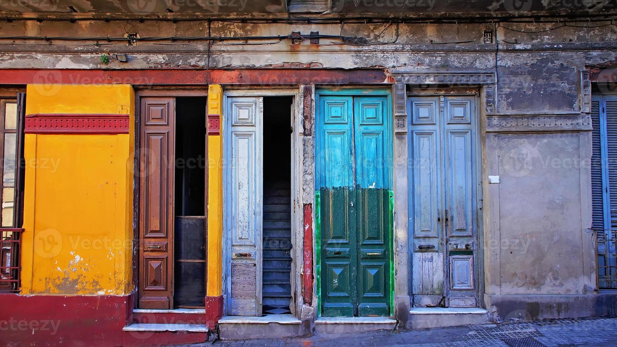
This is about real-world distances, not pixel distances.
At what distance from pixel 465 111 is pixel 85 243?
18.3 feet

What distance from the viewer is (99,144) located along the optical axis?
506cm

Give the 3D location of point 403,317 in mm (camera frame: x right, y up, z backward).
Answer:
(1276, -1924, -4973)

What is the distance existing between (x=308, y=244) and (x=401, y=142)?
1.88 m

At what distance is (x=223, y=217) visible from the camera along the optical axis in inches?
204

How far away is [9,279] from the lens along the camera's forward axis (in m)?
5.01

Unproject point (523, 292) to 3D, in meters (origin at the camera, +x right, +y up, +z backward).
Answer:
(2.90, -1.61, -5.02)

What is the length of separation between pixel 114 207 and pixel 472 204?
16.3 feet

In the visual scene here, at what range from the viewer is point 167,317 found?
509cm

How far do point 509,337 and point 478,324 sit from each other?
1.47 ft

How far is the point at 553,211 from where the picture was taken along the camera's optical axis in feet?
16.6

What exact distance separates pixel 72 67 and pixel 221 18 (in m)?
2.15

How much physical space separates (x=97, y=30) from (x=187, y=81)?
1451 millimetres

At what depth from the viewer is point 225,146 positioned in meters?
5.23

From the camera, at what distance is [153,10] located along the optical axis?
5039 mm

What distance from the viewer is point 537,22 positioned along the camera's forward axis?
517cm

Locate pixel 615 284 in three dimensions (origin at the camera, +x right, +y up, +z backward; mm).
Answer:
(4328, -1557, -5234)

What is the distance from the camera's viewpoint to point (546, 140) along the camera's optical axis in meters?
5.08
